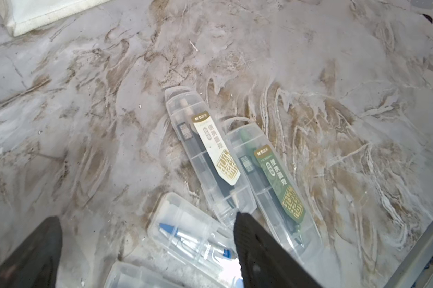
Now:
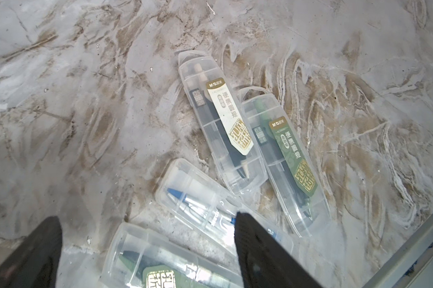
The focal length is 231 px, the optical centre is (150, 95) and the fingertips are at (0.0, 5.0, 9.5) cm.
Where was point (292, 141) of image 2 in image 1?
[277, 168]
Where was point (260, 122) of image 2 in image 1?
[246, 152]
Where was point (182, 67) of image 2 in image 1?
[169, 102]
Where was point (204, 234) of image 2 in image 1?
[197, 269]
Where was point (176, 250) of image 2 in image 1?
[170, 287]
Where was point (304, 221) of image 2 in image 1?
[296, 249]
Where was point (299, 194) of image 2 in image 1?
[289, 222]
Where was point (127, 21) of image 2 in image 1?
[116, 62]
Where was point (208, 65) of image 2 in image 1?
[193, 99]
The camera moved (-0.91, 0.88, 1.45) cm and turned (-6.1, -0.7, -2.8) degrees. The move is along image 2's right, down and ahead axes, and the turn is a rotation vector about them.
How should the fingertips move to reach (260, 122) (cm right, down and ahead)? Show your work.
In image 1: (246, 152)
Lens distortion: small
Corrected for the turn = (246, 152) rotated by (6.1, 0.7, 2.8) degrees = (245, 131)
Shift in x = 245 − 260 = -15 px
Pixels from centre = 245 − 150 = 95 px
Depth = (focal length × move right − pixels from centre × move ahead) ÷ shift = (231 × (-0.91) − 95 × 1.45) ÷ (-15) = (-210.21 − 137.75) ÷ (-15) = -347.96 ÷ (-15) = 23.2 cm
Right of the camera = (x − centre x) × depth ÷ focal length = (260 − 150) × 23.2 ÷ 231 = 11.0 cm
Down from the camera = (y − centre y) × depth ÷ focal length = (122 − 95) × 23.2 ÷ 231 = 2.7 cm
From the fingertips = (right, down, depth) − fingertips = (11.0, 2.7, 23.2) − (0.0, 5.0, 9.5) = (11.0, -2.3, 13.7) cm
Would closing now pinch that exact spot? no
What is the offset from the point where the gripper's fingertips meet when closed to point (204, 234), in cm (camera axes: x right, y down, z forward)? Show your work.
In image 1: (197, 269)
Lens distortion: small, but non-square pixels can throw off triangulation
Estimated depth ≈ 20.4 cm
Right of the camera ≈ 4.7 cm
Down from the camera ≈ 11.5 cm
From the fingertips = (right, down, depth) − fingertips = (4.7, 11.5, 20.4) − (0.0, 5.0, 9.5) = (4.7, 6.5, 10.9) cm
Would closing now pinch that exact spot? no
